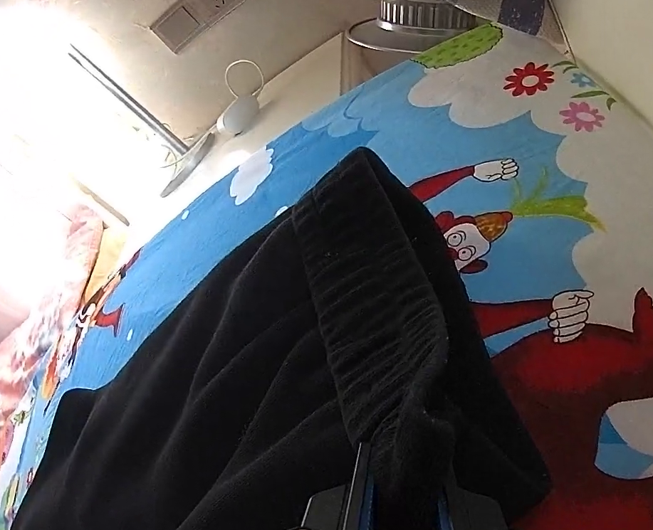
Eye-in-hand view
**Who's closer to the camera, pixel (158,146) or pixel (311,461)?**
pixel (311,461)

**I'd like to know how much farther pixel (215,314) is than pixel (510,211) from where the camera is. [cm] Round it. Just the number.**
3

**Along the viewing direction, how far away is pixel (599,399) in cm? Round it. Just the number.**
12

**what is distance of pixel (323,3) to the camera
[cm] Round it. Just the number.**
66

**Depth to pixel (364,492), please. [cm] Round it. Just the number.**
9

